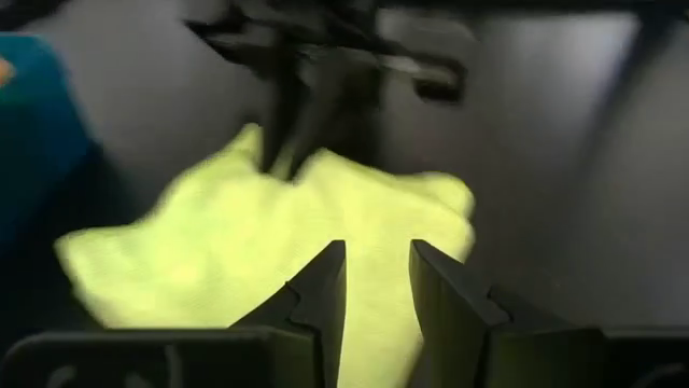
Along the viewing direction, how far away is the spot at 79,171 (cm)? Roughly is fine.
about 23 cm

Is the spot at 176,32 nearer the camera than the spot at 131,264 is?
nope

How far apart, point to point, are the spot at 131,264 and the spot at 558,202 (cm)? Roughly is fine.
about 24 cm

From the camera's point of view, is the spot at 331,167 or the spot at 470,267 farther away?
the spot at 331,167

Estimate the camera's range to the spot at 596,298. (Unit: cm) Roughly is fine.
about 17 cm

camera to the spot at 558,202 distance pls
(Unit: cm) Roughly is fine.
about 21 cm

